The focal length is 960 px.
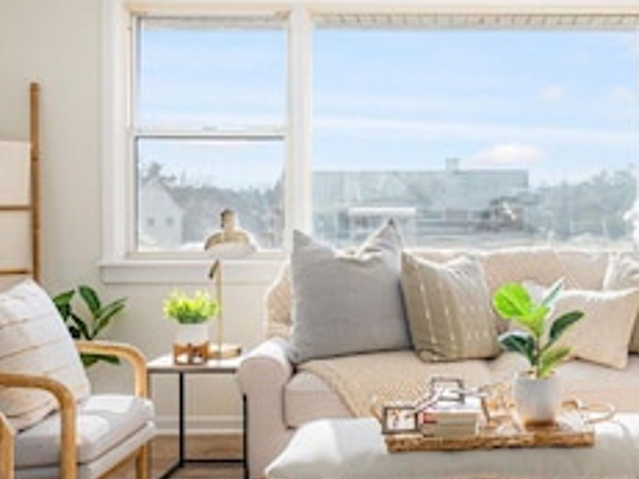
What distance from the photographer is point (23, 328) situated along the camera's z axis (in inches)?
120

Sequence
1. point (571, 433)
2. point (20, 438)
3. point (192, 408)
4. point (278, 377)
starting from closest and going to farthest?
point (571, 433) < point (20, 438) < point (278, 377) < point (192, 408)

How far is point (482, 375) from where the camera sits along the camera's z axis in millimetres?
3649

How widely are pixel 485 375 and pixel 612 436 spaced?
1.23m

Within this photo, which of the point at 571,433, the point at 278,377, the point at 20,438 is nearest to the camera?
the point at 571,433

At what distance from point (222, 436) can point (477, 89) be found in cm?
220

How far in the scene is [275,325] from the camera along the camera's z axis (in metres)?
4.33

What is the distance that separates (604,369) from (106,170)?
8.99 feet

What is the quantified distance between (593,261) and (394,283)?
36.8 inches

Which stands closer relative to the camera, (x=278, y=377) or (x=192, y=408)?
(x=278, y=377)

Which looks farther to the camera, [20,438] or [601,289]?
[601,289]

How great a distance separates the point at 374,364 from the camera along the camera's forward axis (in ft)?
12.3

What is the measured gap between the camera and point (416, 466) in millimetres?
2420

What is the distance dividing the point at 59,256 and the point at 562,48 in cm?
278

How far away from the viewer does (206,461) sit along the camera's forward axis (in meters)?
4.48

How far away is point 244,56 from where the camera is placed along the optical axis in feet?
16.9

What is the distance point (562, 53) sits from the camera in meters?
4.94

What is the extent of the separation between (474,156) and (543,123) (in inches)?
16.0

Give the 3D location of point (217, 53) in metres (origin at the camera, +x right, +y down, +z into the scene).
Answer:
(-0.50, -0.96, 5.19)

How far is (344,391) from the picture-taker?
11.9 ft

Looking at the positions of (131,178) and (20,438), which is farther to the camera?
(131,178)

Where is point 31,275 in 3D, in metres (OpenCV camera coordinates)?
(-1.38, 0.18, 5.07)

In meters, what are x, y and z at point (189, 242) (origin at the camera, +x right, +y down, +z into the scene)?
(-0.65, 0.02, 5.18)
